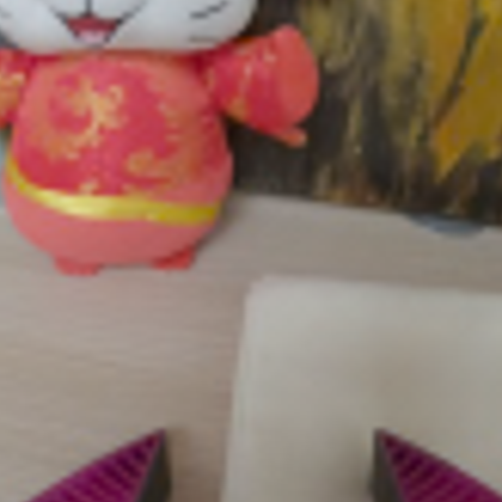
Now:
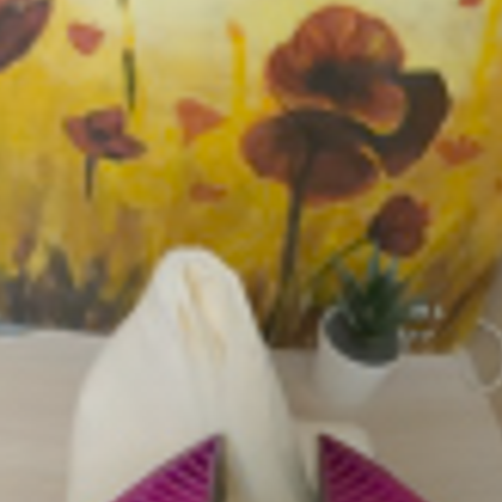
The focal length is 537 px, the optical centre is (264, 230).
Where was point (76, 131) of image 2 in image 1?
out of view
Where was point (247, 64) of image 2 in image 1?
out of view
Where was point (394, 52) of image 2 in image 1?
out of view
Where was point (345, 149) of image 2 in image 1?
out of view
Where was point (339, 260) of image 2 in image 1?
out of view
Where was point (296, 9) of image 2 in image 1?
out of view
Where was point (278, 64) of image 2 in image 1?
out of view
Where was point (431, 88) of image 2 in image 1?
out of view
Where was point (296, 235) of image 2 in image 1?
out of view
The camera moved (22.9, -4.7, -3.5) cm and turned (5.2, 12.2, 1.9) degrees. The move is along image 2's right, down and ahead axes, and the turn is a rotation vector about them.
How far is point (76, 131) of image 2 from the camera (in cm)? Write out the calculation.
Same point in image 1: out of view, so can't triangulate
Estimated depth ~ 29.3 cm
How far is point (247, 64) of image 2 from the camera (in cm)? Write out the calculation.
Same point in image 1: out of view, so can't triangulate
Estimated depth ~ 28.8 cm
